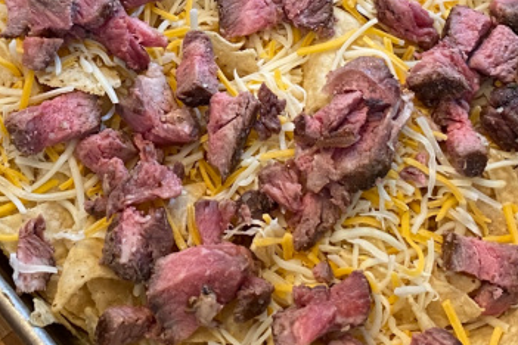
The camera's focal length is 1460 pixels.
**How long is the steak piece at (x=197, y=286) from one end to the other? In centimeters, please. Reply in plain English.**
I'd guess 4.3 centimetres.

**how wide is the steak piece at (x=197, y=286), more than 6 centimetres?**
No.

